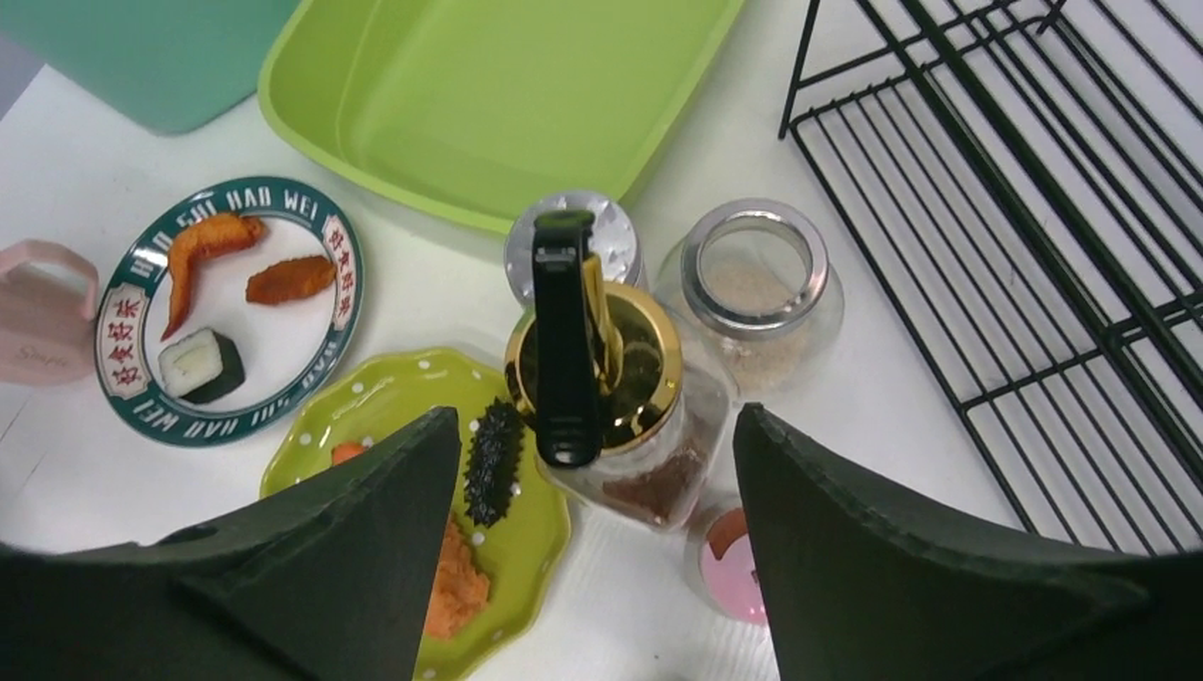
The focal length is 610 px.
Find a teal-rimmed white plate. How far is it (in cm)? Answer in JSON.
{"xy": [290, 336], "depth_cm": 42.1}
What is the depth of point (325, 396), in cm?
38.8
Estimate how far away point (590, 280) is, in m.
0.094
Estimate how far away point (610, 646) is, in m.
0.341
